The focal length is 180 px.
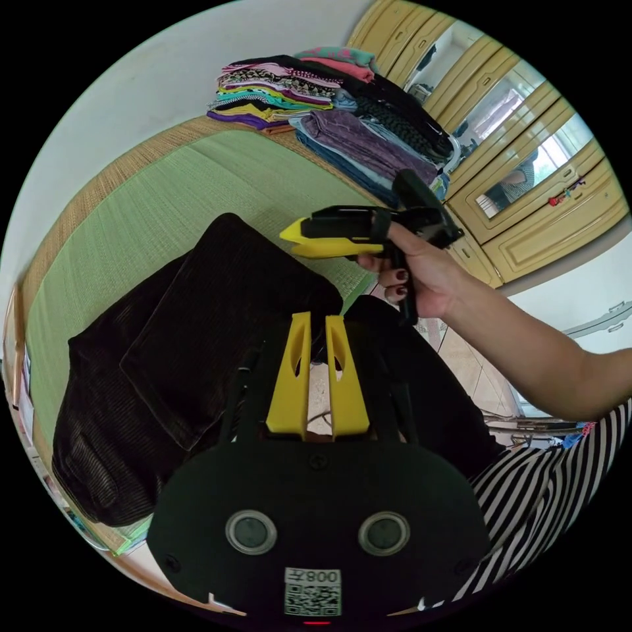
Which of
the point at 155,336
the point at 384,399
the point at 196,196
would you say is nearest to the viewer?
the point at 384,399

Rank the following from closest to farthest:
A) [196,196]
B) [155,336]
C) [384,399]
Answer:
[384,399], [155,336], [196,196]

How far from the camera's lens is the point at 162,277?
8.72 inches

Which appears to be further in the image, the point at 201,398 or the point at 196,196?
the point at 196,196

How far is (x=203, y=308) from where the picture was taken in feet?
0.751

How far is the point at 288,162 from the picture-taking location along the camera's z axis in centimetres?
40.5

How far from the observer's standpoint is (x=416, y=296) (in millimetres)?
190

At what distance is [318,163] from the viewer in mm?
436

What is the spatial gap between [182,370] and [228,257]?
17.4cm

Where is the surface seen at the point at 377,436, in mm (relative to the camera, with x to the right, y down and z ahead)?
(22, 41, 58)

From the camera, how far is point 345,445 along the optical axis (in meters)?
0.051

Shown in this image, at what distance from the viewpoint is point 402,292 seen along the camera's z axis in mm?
190

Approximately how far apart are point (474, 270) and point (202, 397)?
69.27 inches

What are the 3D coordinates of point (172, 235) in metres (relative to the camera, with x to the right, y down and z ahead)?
(-0.294, -0.176, 0.274)

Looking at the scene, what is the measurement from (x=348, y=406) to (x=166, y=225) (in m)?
0.455

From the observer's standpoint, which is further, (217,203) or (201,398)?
(217,203)

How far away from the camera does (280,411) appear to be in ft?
0.220

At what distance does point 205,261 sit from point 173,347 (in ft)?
0.435

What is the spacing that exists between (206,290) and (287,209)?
258mm

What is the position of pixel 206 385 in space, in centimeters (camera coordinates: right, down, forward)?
(-15.2, 8.4, 21.4)

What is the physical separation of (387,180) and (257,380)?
1.903ft

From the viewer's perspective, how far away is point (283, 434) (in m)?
0.061
